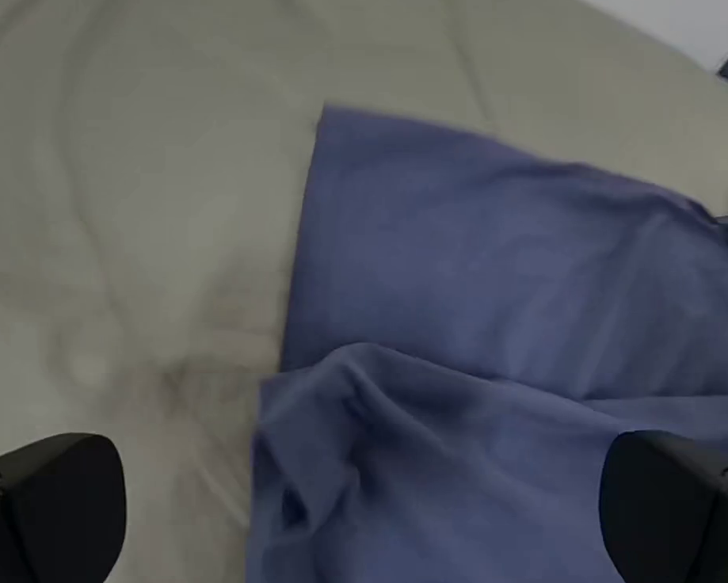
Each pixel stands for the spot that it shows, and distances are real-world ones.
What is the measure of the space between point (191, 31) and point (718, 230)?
0.545 meters

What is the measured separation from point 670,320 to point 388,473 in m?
0.241

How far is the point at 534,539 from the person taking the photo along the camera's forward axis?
0.198 meters

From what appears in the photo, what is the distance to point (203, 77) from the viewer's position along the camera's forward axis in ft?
1.045

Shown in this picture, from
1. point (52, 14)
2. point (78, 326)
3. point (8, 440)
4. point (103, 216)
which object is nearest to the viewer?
point (8, 440)

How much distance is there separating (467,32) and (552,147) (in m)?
0.215

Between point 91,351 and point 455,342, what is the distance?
19.2 centimetres

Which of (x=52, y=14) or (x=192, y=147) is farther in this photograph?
(x=52, y=14)

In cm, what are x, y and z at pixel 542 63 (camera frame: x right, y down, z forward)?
(22.1, -27.3, 47.4)

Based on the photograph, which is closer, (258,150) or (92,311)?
(92,311)

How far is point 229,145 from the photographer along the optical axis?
28.5cm

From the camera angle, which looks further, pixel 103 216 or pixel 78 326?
pixel 103 216

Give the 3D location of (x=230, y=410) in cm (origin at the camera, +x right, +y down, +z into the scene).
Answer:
(-6.2, 5.7, 20.4)

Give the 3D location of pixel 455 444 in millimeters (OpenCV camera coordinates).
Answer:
(45, 78, 216)

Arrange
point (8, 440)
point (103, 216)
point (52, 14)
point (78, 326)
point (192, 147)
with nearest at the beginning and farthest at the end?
1. point (8, 440)
2. point (78, 326)
3. point (103, 216)
4. point (192, 147)
5. point (52, 14)

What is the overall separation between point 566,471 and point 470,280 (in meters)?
0.125

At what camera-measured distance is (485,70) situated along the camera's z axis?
1.392ft

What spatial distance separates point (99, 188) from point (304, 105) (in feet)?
0.541

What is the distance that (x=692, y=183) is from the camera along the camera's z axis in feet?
1.346

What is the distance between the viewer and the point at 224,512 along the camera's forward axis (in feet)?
0.591

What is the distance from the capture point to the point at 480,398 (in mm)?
225

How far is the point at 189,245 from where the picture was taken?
24.1 cm

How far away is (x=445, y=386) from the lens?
0.227m
